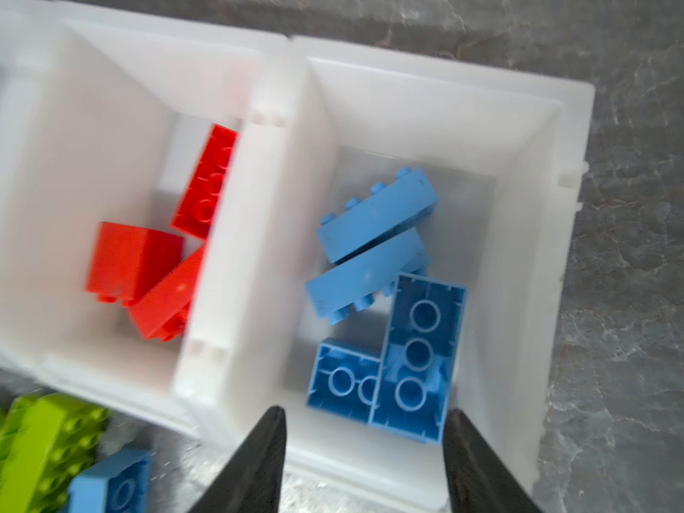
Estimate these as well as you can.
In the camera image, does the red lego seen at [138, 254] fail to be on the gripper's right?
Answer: Yes.
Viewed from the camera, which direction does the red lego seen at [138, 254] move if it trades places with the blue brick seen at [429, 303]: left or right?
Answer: Right.
